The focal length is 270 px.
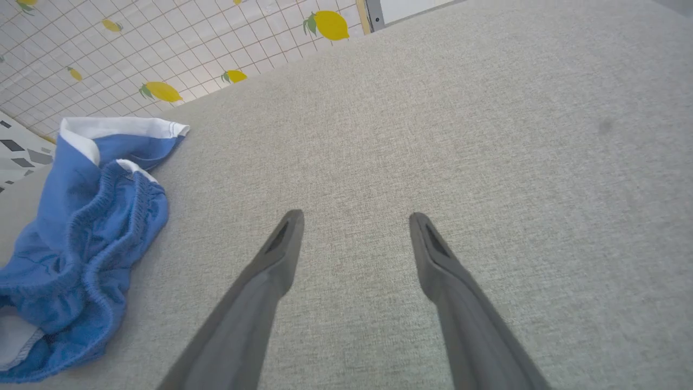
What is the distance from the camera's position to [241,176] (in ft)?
0.743

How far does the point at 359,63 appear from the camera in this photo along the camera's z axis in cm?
28.3

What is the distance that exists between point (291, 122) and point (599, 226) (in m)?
0.231

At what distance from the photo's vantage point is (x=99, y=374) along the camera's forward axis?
0.556 feet

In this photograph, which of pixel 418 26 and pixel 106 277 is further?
pixel 418 26

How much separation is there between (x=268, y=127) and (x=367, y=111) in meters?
0.098

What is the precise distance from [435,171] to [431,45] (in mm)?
163

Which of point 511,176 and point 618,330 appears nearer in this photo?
point 618,330

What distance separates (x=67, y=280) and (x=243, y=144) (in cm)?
15.8

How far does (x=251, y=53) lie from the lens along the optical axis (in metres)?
0.781

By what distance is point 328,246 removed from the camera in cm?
16.7

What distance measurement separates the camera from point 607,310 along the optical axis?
11.5 centimetres

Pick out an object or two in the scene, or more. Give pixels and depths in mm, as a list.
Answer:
- waistband (103,216): 198 mm

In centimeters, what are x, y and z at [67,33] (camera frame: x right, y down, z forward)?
(-76.7, -43.8, 68.5)

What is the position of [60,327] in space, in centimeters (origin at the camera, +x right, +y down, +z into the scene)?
(-18.5, 8.7, 16.2)

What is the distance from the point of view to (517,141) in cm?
17.2

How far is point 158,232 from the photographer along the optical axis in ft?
0.710

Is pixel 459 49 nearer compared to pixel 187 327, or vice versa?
pixel 187 327
